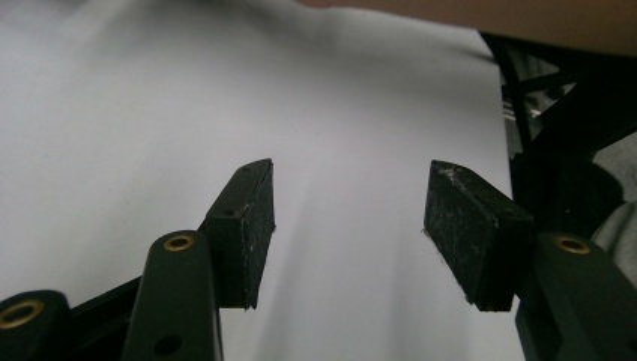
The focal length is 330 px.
From the viewpoint of this photo, point (347, 294) is seventeen centimetres away.
The distance separating point (347, 294) and point (618, 107) is roughly thirty-seven centimetres.
Straight-line distance, point (389, 224) to point (251, 136): ten centimetres.
Comparing point (284, 262) with point (618, 107), the nearer to the camera is point (284, 262).
